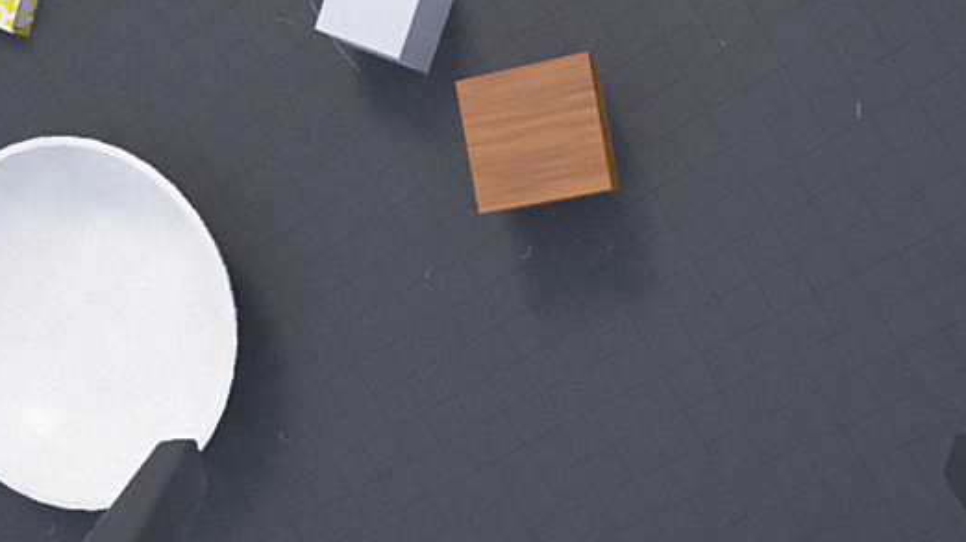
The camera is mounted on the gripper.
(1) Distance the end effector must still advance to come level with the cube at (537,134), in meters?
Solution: 0.154 meters
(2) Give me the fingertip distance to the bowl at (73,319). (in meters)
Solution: 0.301 meters
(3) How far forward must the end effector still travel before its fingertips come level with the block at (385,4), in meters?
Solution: 0.193 meters
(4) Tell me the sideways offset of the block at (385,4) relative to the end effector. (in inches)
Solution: 1.9 inches to the left
